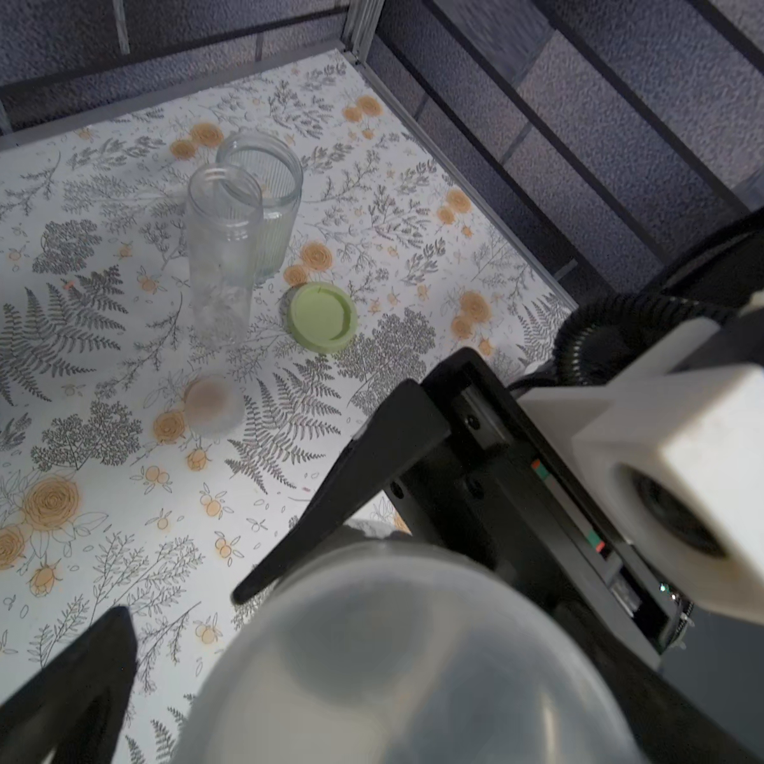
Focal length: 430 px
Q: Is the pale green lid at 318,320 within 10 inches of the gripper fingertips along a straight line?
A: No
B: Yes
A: A
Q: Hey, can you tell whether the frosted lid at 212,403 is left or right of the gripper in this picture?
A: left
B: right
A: A
